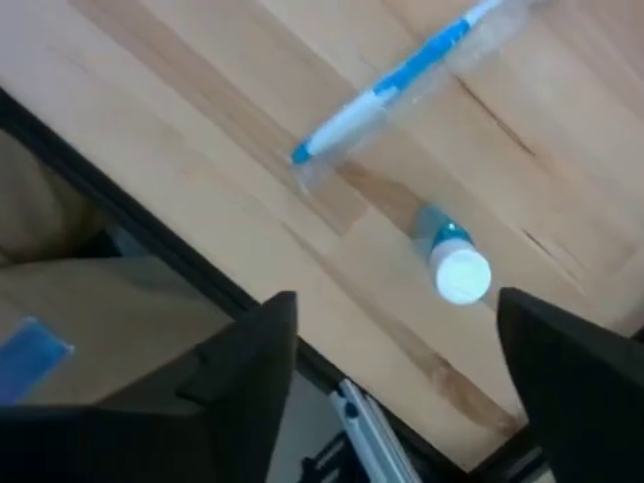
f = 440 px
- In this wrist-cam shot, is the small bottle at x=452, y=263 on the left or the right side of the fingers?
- Going by the photo, right.
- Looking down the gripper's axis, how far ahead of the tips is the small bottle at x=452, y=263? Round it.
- Approximately 6 centimeters.
